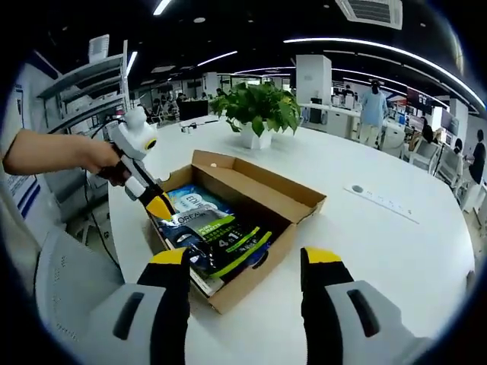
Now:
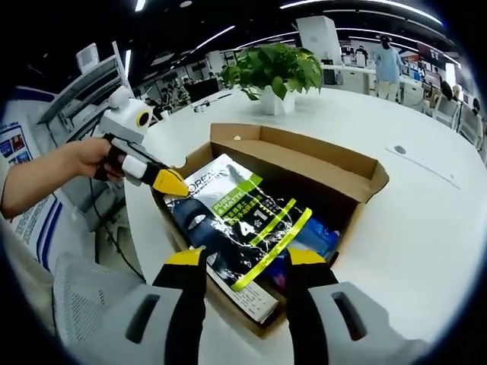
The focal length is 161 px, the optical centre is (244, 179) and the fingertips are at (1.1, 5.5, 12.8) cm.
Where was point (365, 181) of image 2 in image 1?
[307, 209]
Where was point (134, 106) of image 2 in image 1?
[146, 132]
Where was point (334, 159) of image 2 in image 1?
[289, 192]
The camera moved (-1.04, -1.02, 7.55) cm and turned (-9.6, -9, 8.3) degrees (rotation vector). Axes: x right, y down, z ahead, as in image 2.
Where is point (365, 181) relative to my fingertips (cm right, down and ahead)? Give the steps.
Match in image 1: (307, 209)
Lens distortion: too large to triangulate
Depth by eye ≈ 21.2 cm
Right of the camera ≈ 20.2 cm
Down from the camera ≈ 0.3 cm
Offset = (right, down, depth) − fingertips = (20.2, 0.3, 21.2) − (1.1, 5.5, 12.8) = (19.1, -5.2, 8.4) cm
Is that point where the fingertips would close? no
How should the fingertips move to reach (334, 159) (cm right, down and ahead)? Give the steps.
Match in image 1: (289, 192)
Lens distortion: too large to triangulate
Depth by eye ≈ 28.0 cm
Right of the camera ≈ 17.8 cm
Down from the camera ≈ -4.1 cm
Offset = (right, down, depth) − fingertips = (17.8, -4.1, 28.0) − (1.1, 5.5, 12.8) = (16.7, -9.6, 15.2) cm
Is that point where the fingertips would close? no
